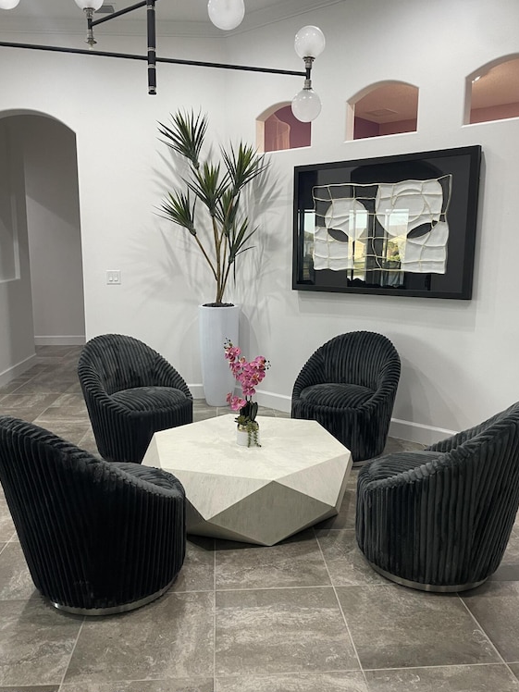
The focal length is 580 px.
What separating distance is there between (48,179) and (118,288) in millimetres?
3502

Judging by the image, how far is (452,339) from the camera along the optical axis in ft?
13.3

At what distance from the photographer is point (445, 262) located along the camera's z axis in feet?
13.0

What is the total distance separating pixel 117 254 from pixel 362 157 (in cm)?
231

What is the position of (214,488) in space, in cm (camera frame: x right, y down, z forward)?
(-21, 66, 267)

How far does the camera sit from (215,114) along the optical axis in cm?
512

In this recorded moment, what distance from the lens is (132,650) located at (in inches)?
81.1

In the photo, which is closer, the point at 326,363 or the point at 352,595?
the point at 352,595

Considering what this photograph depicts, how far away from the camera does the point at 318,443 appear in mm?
3094

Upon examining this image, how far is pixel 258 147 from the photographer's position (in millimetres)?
4975

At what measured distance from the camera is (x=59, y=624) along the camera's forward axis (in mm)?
2212

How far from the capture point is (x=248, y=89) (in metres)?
4.95

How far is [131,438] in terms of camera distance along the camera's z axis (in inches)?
145

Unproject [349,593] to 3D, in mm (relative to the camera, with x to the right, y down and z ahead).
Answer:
(377, 1038, 2430)

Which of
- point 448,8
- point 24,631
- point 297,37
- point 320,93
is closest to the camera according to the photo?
point 24,631

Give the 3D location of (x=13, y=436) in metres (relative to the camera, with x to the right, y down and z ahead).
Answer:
(-0.84, 0.31, 1.99)

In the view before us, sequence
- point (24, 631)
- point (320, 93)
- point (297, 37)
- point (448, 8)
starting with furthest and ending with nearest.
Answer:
point (320, 93), point (448, 8), point (297, 37), point (24, 631)

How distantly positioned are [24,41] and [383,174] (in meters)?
3.34

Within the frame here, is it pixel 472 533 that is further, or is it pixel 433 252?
pixel 433 252

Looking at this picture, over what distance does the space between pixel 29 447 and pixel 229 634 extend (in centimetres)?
101

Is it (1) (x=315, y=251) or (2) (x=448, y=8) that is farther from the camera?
(1) (x=315, y=251)

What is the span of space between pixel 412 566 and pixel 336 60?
368 cm

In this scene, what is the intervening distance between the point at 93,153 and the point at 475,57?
125 inches
